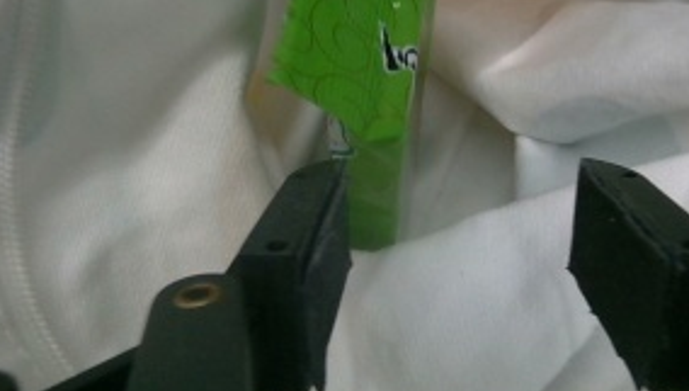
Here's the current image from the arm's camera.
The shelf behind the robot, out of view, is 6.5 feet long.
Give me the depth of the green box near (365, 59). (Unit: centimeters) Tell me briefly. Looks like 11.7 centimetres.
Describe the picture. Two black gripper fingers are spread over crumpled white fabric, with a shiny green packet lying on it.
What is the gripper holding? Nothing, it's open.
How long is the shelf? The shelf is 6.5 feet long.
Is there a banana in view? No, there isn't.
